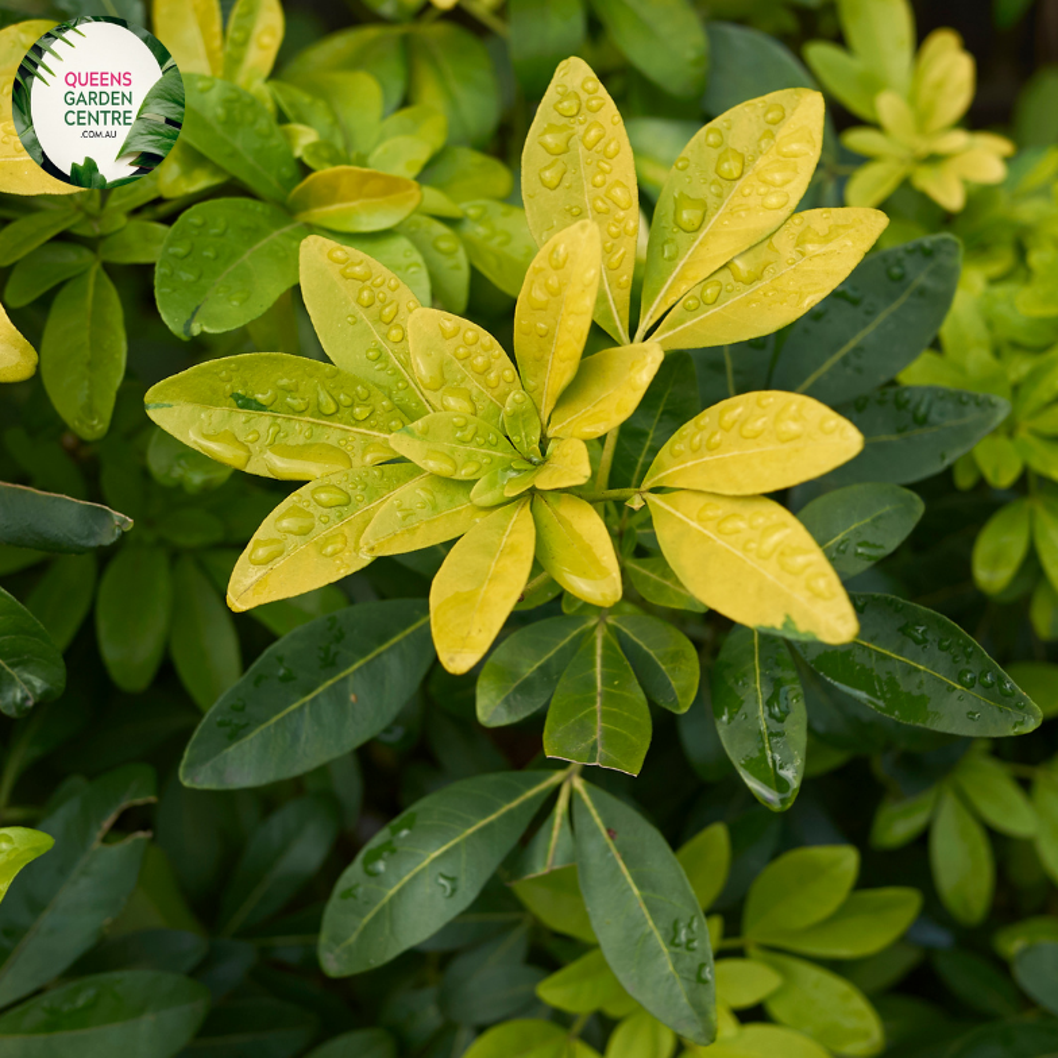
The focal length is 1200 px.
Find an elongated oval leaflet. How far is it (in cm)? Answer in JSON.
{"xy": [585, 181], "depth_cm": 19.6}
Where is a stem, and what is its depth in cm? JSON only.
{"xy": [605, 494], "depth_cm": 19.5}
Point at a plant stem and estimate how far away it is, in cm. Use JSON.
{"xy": [607, 459], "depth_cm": 20.2}
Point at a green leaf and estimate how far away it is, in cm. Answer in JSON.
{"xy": [644, 914], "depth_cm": 21.7}
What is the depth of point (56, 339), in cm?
22.5
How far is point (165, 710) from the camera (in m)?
0.29
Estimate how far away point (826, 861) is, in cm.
26.4
